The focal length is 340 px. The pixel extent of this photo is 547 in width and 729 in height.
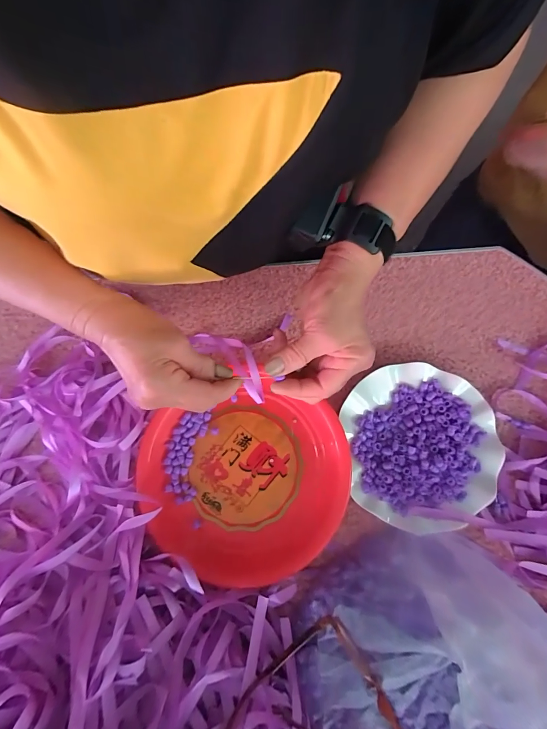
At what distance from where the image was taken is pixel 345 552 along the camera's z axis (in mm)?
369

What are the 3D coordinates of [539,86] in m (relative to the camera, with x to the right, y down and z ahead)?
(0.369, -0.386, 0.471)

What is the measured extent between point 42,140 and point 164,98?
0.060 m

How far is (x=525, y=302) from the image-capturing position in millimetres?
459

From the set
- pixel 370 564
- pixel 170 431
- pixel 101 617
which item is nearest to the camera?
pixel 101 617

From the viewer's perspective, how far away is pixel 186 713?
0.278 metres

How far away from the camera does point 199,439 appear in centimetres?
40.0

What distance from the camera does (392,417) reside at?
406 millimetres

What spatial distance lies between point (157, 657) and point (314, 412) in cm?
27.1

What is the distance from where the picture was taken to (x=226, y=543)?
37.3cm

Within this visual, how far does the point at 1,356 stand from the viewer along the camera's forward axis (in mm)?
433

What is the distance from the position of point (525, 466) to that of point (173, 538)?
40.9cm

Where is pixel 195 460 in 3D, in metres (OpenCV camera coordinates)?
(-0.091, 0.112, 0.397)

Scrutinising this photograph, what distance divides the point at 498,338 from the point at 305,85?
408 millimetres

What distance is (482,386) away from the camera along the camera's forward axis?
1.407 feet

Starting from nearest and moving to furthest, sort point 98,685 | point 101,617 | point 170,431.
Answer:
point 98,685 → point 101,617 → point 170,431

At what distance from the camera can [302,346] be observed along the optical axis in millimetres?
296

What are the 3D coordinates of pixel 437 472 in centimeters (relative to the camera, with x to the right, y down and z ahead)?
(18.3, 12.1, 37.9)

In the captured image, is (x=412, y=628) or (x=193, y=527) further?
(x=193, y=527)

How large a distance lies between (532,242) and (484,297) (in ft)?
1.026

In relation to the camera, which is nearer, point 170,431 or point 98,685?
point 98,685

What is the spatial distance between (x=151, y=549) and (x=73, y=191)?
0.340 metres

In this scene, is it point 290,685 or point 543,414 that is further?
point 543,414
